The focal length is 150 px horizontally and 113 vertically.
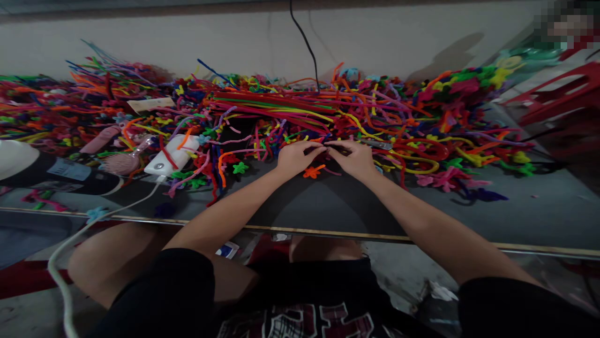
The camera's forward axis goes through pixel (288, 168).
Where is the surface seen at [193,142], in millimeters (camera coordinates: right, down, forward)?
(-235, -86, 368)

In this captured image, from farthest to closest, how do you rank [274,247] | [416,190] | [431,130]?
1. [274,247]
2. [431,130]
3. [416,190]

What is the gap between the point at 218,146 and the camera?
1.183ft

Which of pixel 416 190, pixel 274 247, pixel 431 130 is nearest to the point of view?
pixel 416 190

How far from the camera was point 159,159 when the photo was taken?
1.111ft

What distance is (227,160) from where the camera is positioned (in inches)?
13.42

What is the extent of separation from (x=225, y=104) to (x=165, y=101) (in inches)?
8.57

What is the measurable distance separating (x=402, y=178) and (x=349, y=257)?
284 mm

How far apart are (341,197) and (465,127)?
33.5cm

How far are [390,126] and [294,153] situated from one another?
0.264 m

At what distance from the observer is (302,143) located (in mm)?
301

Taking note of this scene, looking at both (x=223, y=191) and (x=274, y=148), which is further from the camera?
(x=274, y=148)

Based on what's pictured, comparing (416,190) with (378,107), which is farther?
(378,107)

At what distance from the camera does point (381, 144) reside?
359mm

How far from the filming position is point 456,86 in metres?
0.281

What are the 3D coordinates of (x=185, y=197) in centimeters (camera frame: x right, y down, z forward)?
(-22.5, 8.3, 32.6)

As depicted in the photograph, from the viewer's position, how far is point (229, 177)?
350 millimetres

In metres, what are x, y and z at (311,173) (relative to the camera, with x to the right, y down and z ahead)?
(0.053, 0.014, 0.333)

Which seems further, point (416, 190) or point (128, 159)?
point (128, 159)

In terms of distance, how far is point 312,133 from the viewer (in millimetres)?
388

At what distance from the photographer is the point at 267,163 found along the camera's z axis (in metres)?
0.369

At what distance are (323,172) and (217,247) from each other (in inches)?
10.59

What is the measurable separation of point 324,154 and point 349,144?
73 mm
